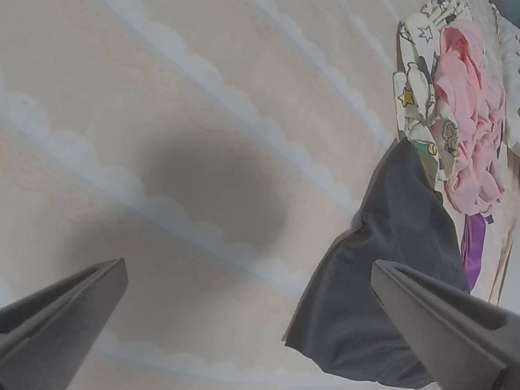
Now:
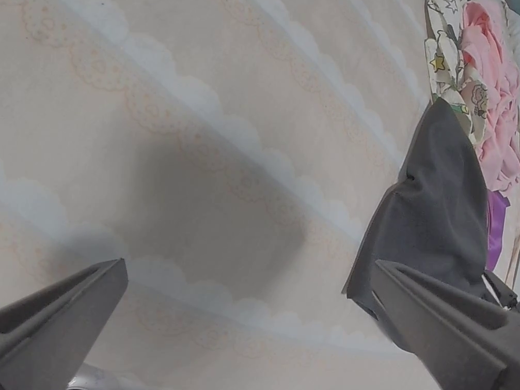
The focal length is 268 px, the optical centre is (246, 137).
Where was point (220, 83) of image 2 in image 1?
[143, 168]
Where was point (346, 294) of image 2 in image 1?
[286, 342]
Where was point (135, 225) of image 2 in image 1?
hidden
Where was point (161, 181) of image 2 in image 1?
[91, 263]
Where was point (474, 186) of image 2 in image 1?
[440, 223]
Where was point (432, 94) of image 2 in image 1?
[399, 131]
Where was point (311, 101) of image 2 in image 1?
[245, 169]
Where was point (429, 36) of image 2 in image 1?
[399, 69]
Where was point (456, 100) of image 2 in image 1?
[424, 138]
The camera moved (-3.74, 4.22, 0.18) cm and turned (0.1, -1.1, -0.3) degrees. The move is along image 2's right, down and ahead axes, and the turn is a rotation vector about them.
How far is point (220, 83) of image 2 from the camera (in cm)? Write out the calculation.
Same point in image 1: (143, 168)
Lens distortion: small
Without the rotation = (143, 168) rotated by (-0.1, 1.1, 0.3) degrees = (149, 168)
Disparity in y = 168 - 83 = 85 px
Pixels from centre = 168 - 137 = 31 px
Depth = (focal length * move down - pixels from centre * move ahead) / disparity = (268 * 4.22 - 31 * 0.18) / 85 = (1130.96 - 5.58) / 85 = 1125.38 / 85 = 13.2 cm
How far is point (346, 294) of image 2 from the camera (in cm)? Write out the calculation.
Same point in image 1: (286, 342)
Lens distortion: too large to triangulate
Depth: about 16.6 cm
